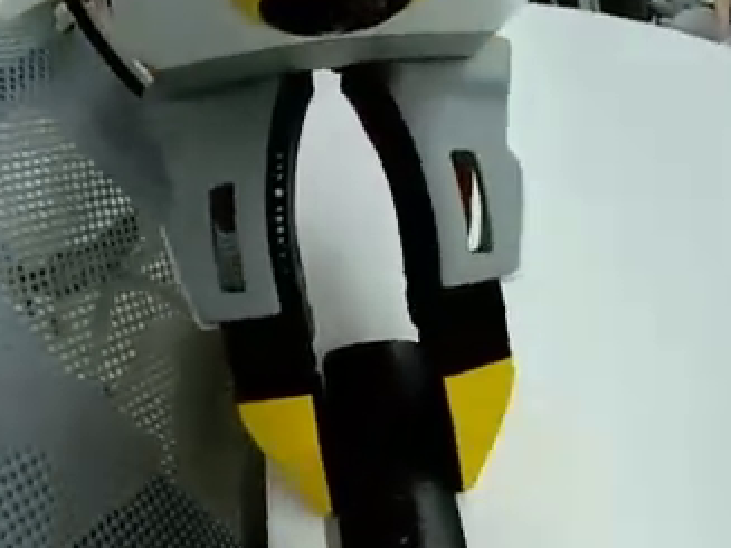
which is deeper the point at (611,506) or the point at (577,410)
the point at (577,410)
Is the gap between the camera and the point at (678,334) smaller than 400mm? True or false?
true
From the camera's point of view, is the point at (233,153) or the point at (542,542) farther away?
the point at (542,542)
Which object, the point at (293,68) or the point at (651,193), has more distance to the camera?
the point at (651,193)
